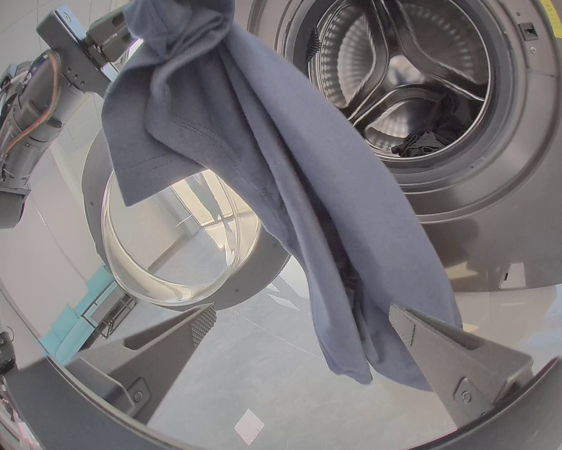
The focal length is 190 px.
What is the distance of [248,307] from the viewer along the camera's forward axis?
0.752 m

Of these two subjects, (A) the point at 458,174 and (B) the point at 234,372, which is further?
(B) the point at 234,372

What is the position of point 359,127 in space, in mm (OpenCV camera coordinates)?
(240, -299, 492)

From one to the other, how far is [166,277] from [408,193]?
1.533ft

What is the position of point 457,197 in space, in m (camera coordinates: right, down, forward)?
(0.260, -0.037, 0.201)

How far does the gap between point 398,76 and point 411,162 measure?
268 mm

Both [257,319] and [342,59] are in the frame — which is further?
[257,319]

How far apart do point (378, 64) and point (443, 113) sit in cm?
20.6

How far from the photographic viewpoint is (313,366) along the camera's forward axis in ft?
1.326

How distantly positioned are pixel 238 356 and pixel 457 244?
69.8cm

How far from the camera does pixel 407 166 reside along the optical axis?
265 mm

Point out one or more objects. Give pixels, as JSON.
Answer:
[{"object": "drum", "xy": [383, 44]}]

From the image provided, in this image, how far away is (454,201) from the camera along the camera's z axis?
208 mm

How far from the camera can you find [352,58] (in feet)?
1.187

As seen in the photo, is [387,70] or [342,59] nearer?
[387,70]

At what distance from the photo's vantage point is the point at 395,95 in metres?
0.354

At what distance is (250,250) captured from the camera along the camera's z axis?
0.346 meters

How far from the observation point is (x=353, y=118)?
19.02 inches
